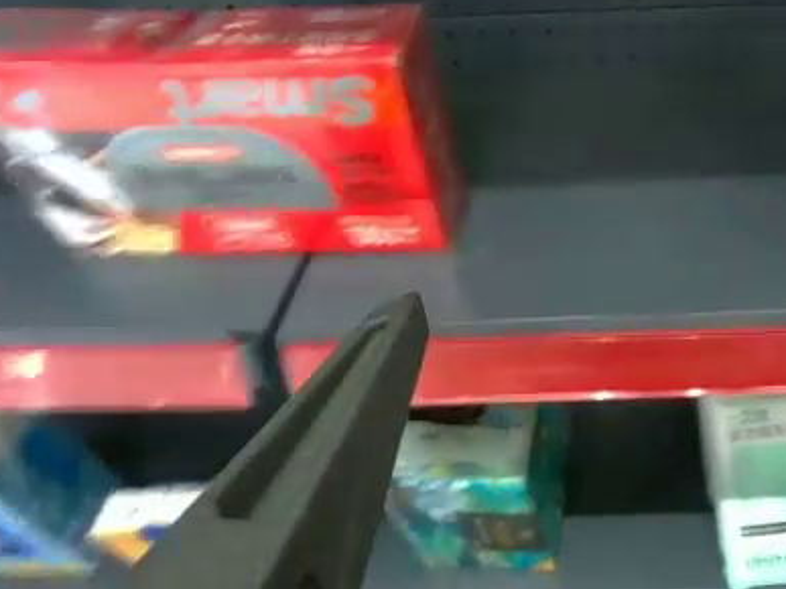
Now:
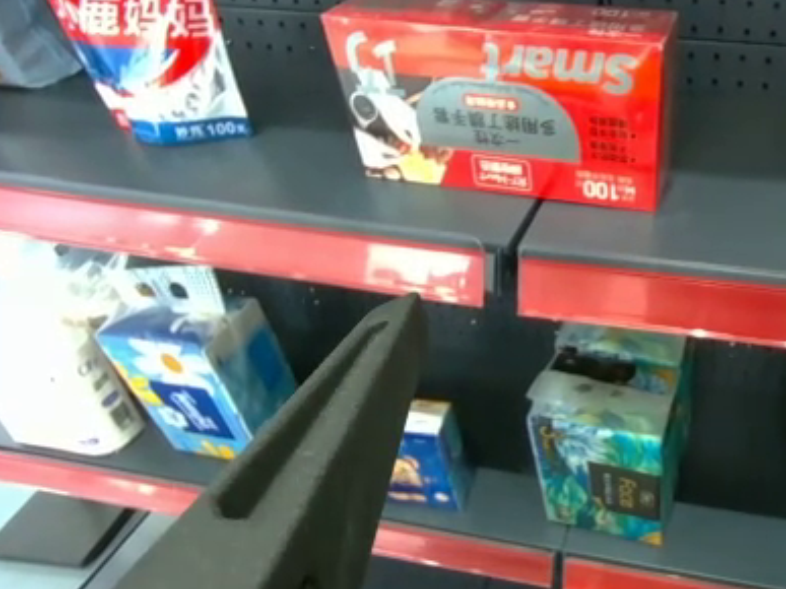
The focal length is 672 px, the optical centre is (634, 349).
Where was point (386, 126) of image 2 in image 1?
[76, 196]
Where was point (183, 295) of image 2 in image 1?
out of view
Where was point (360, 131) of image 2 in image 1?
[43, 204]
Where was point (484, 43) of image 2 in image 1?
[162, 81]
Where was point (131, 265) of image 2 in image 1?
out of view
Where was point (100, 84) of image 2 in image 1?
out of view
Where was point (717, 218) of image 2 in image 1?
[524, 247]
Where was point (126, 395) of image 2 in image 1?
out of view
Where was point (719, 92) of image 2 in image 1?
[525, 70]
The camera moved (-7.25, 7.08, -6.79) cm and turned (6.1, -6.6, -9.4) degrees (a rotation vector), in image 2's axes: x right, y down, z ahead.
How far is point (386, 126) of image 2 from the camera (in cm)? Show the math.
Match in image 1: (76, 196)
Lens distortion: small
With the camera's turn undone = (76, 196) rotated by (-6.1, 6.6, 9.4) degrees = (229, 205)
Disparity in x = 229 − 386 = -157 px
Pixels from centre = 229 − 634 = -405 px
Depth = (focal length × move right − pixels from centre × move ahead) / disparity = (672 × (-7.25) − (-405) × (-6.79)) / (-157) = (-4872 − 2749.95) / (-157) = -7621.95 / (-157) = 48.5 cm
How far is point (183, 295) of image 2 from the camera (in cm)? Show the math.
Match in image 1: out of view, so can't triangulate
Estimated depth ≈ 67.0 cm
